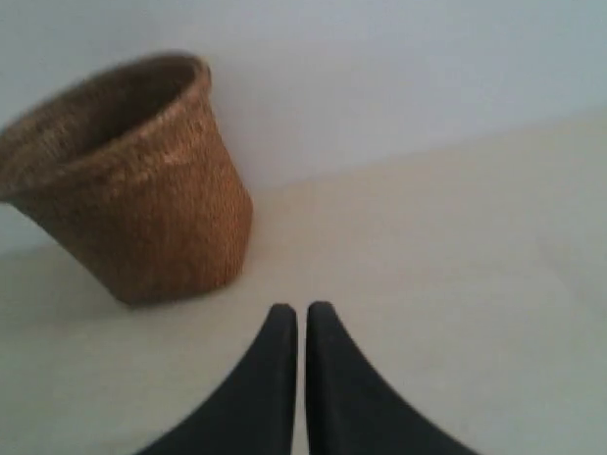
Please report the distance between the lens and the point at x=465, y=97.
About 63 cm from the camera.
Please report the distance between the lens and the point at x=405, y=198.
About 62 cm from the camera.
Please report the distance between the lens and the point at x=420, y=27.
About 58 cm from the camera.
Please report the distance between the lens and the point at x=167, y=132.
About 45 cm from the camera.
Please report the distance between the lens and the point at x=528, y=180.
About 57 cm from the camera.
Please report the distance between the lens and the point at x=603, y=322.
About 40 cm from the camera.
